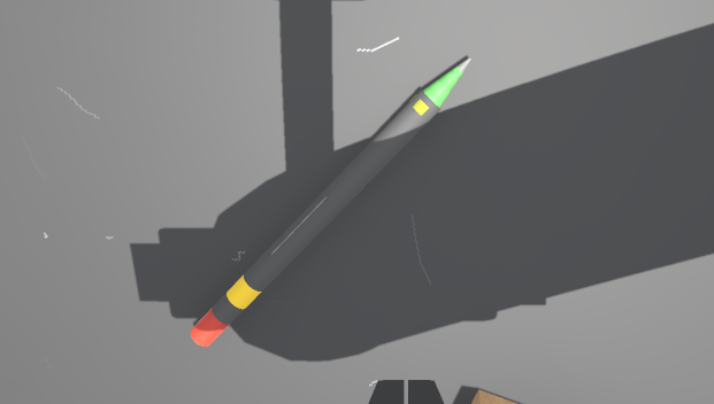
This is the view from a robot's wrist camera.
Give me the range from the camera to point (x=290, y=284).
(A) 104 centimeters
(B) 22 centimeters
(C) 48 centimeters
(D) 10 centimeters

(B) 22 centimeters

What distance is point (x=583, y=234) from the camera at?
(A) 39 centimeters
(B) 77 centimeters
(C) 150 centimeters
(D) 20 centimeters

(D) 20 centimeters

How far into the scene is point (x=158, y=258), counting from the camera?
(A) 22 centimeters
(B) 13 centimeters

(A) 22 centimeters

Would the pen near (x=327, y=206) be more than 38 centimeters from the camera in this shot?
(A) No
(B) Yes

(A) No

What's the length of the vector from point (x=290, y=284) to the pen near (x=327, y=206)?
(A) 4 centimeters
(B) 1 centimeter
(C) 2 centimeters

(A) 4 centimeters

